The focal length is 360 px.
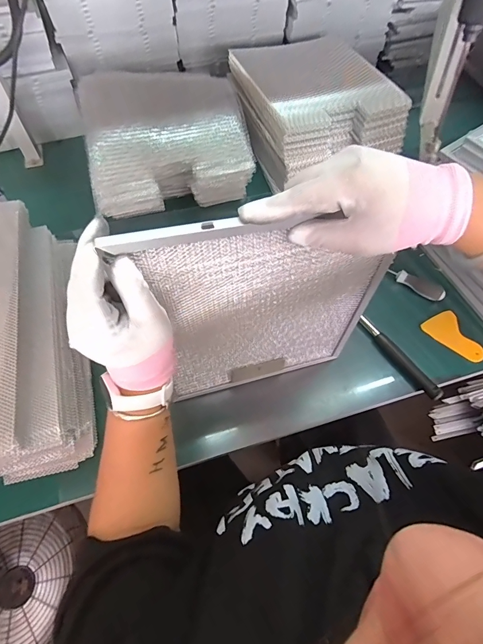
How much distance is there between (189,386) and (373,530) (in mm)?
330

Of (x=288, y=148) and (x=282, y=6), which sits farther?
(x=282, y=6)

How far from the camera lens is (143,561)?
309 millimetres

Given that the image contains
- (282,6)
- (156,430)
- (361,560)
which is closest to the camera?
(361,560)

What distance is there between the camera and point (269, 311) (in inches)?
16.45

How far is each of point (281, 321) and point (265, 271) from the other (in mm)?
113

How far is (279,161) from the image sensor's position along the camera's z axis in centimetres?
74.8

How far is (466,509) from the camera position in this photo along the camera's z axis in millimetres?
251

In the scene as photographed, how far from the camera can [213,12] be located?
827 mm

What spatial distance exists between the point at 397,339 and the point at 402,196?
25.92 inches

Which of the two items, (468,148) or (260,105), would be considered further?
(260,105)

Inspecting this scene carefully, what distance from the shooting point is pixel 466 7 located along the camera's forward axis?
26.8 cm

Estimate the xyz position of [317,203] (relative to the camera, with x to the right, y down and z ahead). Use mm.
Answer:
(55, -85, 258)

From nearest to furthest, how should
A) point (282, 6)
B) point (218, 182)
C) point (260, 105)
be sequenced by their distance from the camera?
1. point (218, 182)
2. point (260, 105)
3. point (282, 6)

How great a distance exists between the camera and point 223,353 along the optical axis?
1.601 feet

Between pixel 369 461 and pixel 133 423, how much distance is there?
0.736 feet

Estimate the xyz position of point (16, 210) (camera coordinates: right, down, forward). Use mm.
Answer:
(-315, -156, 503)

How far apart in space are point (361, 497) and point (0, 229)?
0.541 m

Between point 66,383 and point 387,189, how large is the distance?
1.427 ft

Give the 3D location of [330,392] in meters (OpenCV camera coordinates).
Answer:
(0.146, 0.116, 0.588)

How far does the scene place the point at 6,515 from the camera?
514mm

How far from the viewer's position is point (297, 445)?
3.461 feet

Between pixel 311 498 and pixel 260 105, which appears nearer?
pixel 311 498
